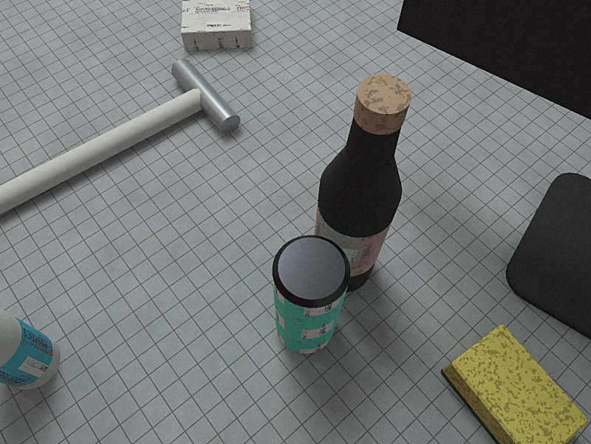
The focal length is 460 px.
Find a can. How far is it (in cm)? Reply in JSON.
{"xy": [309, 291], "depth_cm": 30.2}
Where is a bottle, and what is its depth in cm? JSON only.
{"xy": [365, 177], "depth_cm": 29.8}
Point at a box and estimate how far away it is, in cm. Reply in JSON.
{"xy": [216, 24], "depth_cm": 58.4}
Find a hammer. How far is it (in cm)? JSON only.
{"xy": [125, 136], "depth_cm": 50.3}
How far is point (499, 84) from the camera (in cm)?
58.0
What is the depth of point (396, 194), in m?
0.32
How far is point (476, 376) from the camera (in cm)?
37.3
